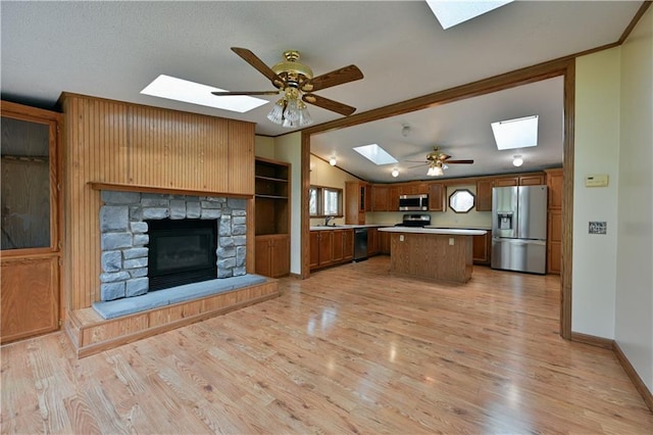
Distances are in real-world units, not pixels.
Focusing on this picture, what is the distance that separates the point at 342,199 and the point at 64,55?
20.3 ft

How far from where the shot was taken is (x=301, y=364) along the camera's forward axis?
2.29 metres

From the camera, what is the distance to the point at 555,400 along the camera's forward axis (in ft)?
6.00

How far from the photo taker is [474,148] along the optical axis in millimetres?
5543

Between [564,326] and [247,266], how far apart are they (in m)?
3.95

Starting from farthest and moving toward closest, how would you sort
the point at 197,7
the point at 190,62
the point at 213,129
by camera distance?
the point at 213,129 > the point at 190,62 > the point at 197,7

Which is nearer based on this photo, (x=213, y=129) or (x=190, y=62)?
(x=190, y=62)

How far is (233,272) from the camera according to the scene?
13.7 feet

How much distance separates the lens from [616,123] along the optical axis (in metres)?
2.43

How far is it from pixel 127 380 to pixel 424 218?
7.29 metres

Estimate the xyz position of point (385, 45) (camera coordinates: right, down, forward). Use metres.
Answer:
(0.49, -1.44, 2.35)

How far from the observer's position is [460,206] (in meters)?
7.48

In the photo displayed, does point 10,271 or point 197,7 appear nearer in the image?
point 197,7

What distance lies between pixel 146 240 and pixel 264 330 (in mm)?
1810

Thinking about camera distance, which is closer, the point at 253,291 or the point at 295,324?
the point at 295,324

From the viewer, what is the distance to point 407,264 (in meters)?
5.45

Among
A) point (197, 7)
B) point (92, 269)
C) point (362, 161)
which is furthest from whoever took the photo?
point (362, 161)

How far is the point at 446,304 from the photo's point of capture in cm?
375

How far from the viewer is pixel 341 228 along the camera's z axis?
260 inches

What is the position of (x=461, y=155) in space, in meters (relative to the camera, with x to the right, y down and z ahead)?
(2.91, -1.33, 6.06)

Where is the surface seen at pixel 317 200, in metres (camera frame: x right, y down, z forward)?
(-0.22, -0.43, 7.14)

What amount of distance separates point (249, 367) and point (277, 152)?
13.5 feet

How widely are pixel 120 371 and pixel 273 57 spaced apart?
289 cm
